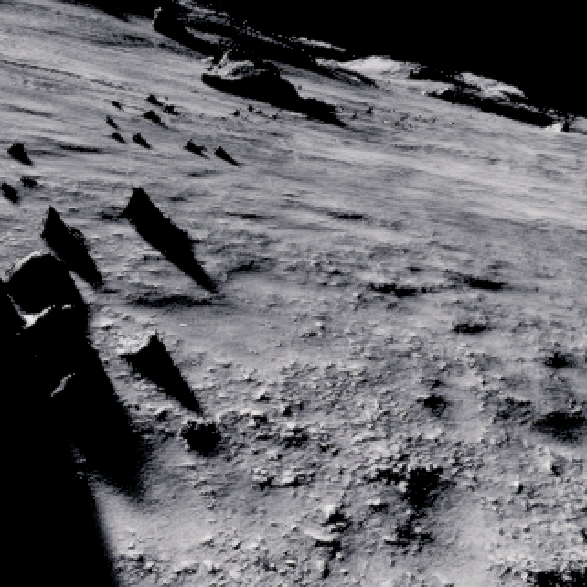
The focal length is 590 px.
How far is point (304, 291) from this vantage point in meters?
7.53

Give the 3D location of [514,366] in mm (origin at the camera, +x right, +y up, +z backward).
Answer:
(2597, -815, -7107)

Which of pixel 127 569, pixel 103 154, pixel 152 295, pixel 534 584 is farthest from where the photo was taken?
pixel 103 154

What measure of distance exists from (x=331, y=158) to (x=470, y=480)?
48.9 feet

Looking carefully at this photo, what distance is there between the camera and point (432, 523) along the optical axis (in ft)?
13.9

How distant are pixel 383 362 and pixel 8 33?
3230 centimetres

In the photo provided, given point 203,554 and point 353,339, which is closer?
point 203,554

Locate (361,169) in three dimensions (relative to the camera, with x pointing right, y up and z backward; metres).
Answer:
(2.09, 3.91, -17.83)

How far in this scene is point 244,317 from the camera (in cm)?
641

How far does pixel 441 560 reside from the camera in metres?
3.95

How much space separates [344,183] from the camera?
1490 centimetres

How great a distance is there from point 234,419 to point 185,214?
16.8 feet

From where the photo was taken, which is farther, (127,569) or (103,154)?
(103,154)

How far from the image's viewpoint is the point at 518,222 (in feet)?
52.6

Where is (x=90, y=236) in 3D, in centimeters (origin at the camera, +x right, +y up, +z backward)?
(-257, 74, -731)

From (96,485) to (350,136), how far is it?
2619 centimetres

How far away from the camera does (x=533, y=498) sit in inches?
190

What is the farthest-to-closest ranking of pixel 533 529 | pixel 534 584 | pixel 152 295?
pixel 152 295 > pixel 533 529 > pixel 534 584

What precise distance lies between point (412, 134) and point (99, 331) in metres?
31.6

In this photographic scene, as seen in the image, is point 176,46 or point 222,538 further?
point 176,46

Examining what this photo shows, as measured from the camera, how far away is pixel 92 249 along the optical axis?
6.97 meters

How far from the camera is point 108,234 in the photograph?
24.7 ft

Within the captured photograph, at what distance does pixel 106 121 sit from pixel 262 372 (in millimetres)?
10960
